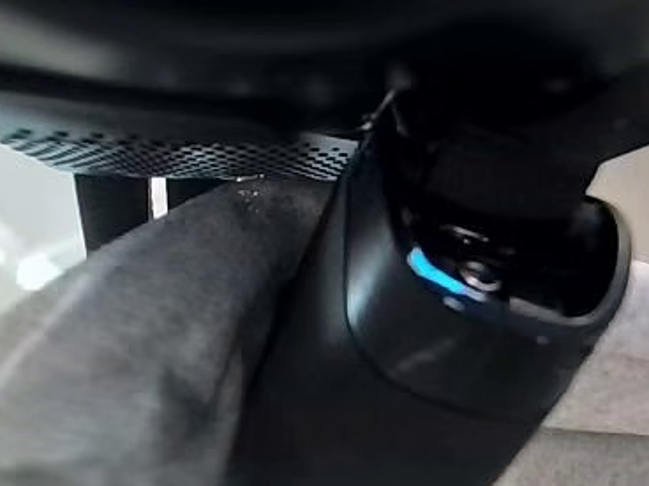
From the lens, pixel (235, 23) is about 6.1 cm away.
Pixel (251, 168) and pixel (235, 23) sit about 2.9 cm from each other.
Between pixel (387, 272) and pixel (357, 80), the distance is 2.4 cm.
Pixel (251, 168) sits 8.7 cm from the camera.
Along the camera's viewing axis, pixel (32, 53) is 6.1 cm out.
